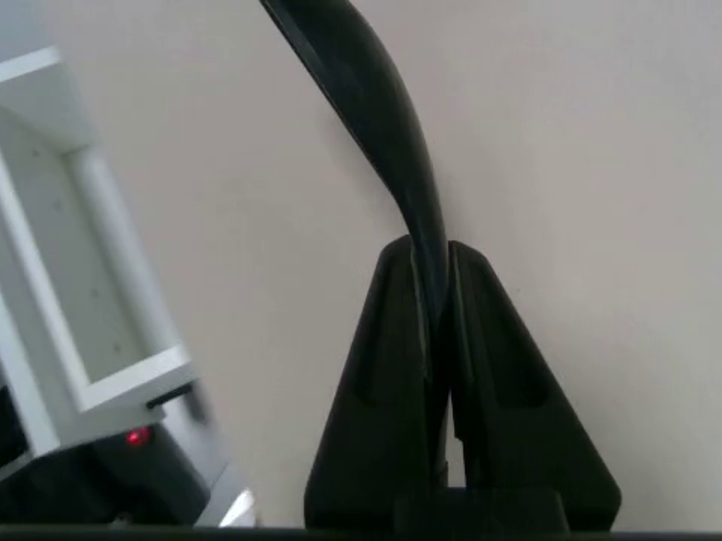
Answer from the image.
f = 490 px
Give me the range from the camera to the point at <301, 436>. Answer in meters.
approximately 0.142 meters
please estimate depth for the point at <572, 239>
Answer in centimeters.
approximately 16.3 centimeters
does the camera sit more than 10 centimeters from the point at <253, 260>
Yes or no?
yes
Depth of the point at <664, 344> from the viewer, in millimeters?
approximately 158 millimeters
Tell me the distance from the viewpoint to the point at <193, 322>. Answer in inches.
approximately 5.7 inches
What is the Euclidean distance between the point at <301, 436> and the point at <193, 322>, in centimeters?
approximately 4.6 centimeters
